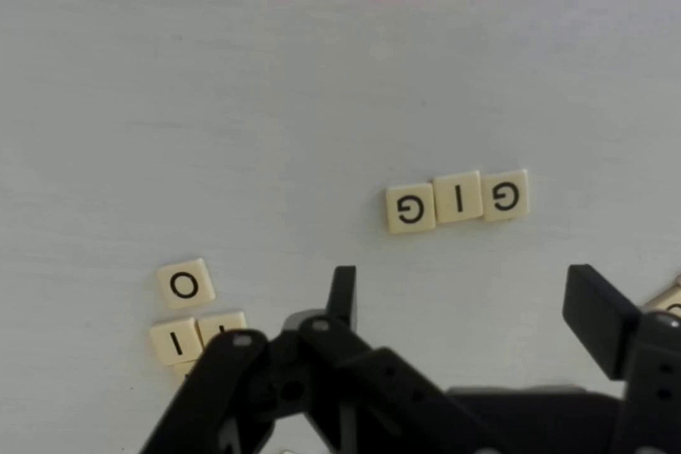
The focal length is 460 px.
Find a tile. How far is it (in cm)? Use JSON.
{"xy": [183, 278], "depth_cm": 18.3}
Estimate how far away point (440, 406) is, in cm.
8.3
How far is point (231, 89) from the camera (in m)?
0.166
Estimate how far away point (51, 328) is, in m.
0.189
